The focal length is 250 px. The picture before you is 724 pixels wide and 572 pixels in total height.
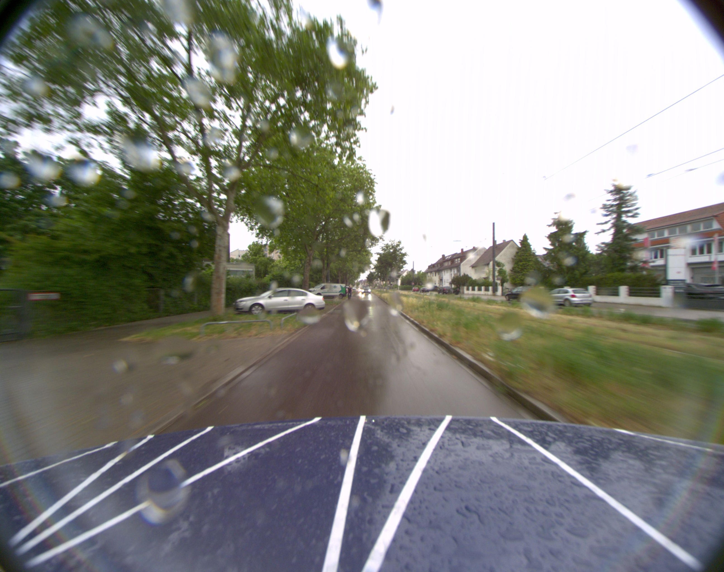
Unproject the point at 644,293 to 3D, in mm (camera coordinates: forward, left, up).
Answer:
(19146, -21169, -367)

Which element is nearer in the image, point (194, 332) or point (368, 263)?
point (194, 332)

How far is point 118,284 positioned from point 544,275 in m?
35.4

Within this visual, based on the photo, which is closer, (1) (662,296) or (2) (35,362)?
(2) (35,362)

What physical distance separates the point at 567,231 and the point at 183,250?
33159mm

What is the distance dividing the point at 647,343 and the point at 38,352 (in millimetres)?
15590

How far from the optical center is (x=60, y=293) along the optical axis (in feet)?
24.9

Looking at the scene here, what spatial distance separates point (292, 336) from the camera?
8.51 meters

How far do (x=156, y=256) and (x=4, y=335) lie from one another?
471cm

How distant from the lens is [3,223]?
16.1m

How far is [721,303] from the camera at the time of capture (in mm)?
14725

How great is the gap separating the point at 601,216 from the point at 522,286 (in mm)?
27344

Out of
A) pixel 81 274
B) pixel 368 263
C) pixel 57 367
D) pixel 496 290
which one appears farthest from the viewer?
pixel 368 263

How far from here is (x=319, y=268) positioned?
5070 centimetres

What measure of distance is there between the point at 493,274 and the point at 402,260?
90.4 ft

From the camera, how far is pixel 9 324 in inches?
281

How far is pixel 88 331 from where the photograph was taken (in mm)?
8180

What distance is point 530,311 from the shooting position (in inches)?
625

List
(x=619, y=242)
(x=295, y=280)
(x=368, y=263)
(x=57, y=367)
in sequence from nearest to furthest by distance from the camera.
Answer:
1. (x=57, y=367)
2. (x=619, y=242)
3. (x=295, y=280)
4. (x=368, y=263)

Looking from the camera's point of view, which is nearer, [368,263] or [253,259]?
[253,259]

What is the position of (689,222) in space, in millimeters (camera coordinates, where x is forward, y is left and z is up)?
(35408, -45383, 9270)

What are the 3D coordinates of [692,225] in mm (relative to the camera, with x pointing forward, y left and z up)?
(38690, -50132, 9599)

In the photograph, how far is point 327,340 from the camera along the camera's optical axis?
800cm
